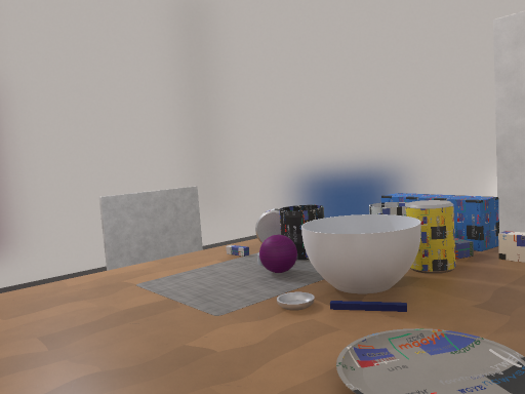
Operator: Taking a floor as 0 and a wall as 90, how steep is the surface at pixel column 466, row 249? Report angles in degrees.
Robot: 90 degrees
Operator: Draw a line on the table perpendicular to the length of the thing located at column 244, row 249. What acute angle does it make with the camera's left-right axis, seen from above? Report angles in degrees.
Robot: 48 degrees
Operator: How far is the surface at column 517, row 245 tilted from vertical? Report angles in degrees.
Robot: 0 degrees
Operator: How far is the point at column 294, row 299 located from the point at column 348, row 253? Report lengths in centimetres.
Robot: 10.2 centimeters
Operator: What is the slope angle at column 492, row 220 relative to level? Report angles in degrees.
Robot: 90 degrees
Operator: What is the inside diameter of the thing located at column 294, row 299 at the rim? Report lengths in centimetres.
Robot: 4.6 centimeters
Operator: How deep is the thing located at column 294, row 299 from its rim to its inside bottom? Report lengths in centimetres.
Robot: 0.9 centimeters
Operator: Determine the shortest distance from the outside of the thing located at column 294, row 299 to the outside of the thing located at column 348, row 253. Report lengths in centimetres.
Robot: 3.8 centimeters
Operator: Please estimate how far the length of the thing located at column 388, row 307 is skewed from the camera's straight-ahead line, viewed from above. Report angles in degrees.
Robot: 73 degrees
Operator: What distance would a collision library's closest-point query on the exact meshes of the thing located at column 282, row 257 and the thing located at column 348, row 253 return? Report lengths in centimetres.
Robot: 5.0 centimeters
